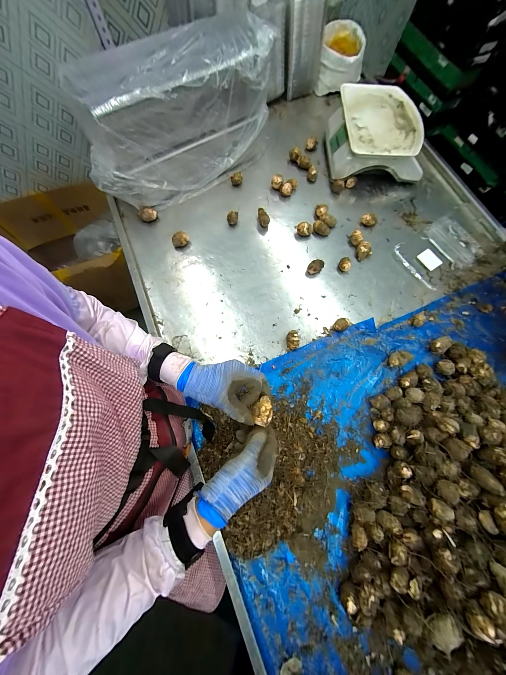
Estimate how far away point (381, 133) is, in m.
0.704
